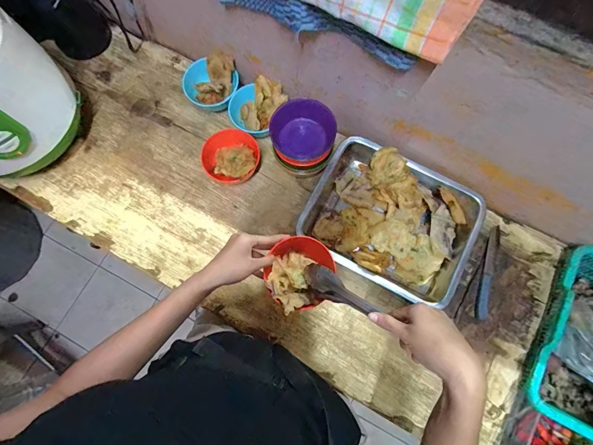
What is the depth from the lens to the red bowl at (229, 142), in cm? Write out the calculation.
Edge pixels: (199, 157), (261, 157)
True span across the view ~ 12.1 cm
Span in pixels = 261 - 199 = 62 px
Focal length ~ 310 px
Depth = focal length * true span / span in pixels = 310 * 12.1 / 62 = 60.5 cm
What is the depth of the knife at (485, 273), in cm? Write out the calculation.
Edge pixels: (494, 226), (479, 320)
True span across the view ~ 17.8 cm
Span in pixels = sqrt((494 - 479)**2 + (320 - 226)**2) = 95 px
Depth = focal length * true span / span in pixels = 310 * 17.8 / 95 = 58.1 cm
